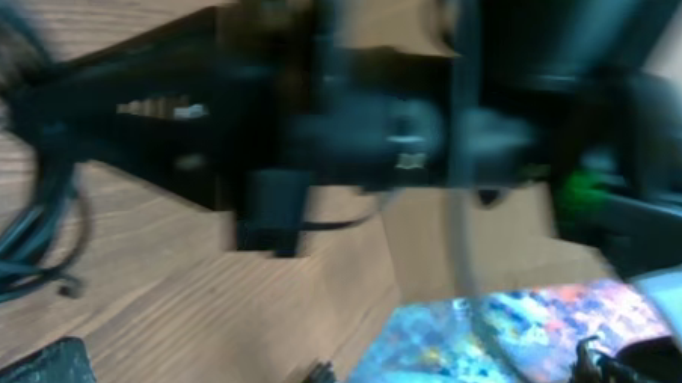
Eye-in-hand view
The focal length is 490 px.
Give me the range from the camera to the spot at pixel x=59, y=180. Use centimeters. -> 19.0 centimeters
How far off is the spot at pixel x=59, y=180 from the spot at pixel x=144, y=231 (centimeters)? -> 28.2 centimeters
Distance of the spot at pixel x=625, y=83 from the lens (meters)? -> 0.184 meters
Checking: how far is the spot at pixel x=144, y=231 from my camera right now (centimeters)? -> 45.9 centimeters
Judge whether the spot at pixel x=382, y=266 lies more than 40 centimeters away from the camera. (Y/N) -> Y
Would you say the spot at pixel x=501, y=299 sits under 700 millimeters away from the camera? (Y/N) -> N
